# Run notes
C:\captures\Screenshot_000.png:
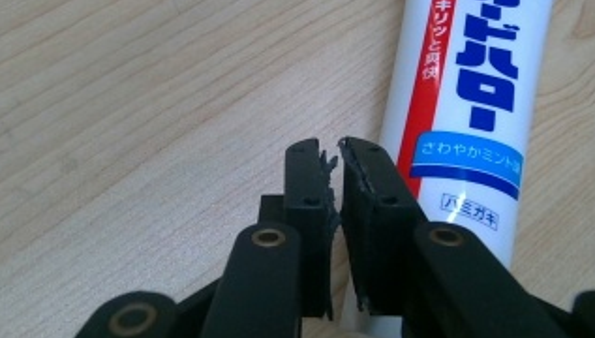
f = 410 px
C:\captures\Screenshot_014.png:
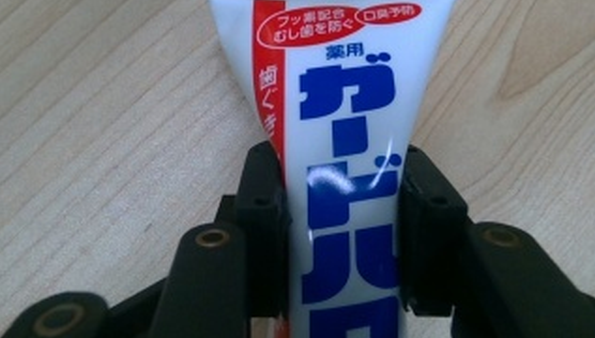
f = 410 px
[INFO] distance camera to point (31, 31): 0.11m
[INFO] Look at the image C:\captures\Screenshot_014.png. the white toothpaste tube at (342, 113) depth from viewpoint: 0.08m
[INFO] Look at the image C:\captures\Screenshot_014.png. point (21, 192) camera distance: 0.11m
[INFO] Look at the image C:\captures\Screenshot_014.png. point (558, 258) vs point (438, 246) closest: point (438, 246)
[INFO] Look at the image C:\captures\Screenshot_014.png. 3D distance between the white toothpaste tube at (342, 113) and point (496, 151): 0.07m
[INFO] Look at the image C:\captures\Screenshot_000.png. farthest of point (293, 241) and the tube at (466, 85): the tube at (466, 85)
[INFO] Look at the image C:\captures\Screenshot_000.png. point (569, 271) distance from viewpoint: 0.13m
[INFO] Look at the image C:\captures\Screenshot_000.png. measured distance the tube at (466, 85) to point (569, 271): 0.07m
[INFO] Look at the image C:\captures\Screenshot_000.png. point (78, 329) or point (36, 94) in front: point (78, 329)
